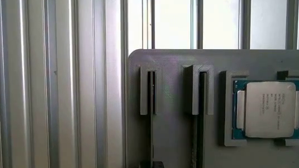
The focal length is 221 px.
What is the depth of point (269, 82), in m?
0.16
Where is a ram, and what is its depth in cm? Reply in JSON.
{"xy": [151, 135], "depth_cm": 17.3}
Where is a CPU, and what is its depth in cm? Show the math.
Position in the image: (268, 108)
Endpoints: (267, 81), (267, 138)
Apparent size = 138 - 81 = 57 px
Actual size ≈ 4.3 cm
Distance = focal length · actual size / apparent size = 221 · 4.3 / 57 = 16.7 cm
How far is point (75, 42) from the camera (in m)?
0.18
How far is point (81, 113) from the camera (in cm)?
18.6
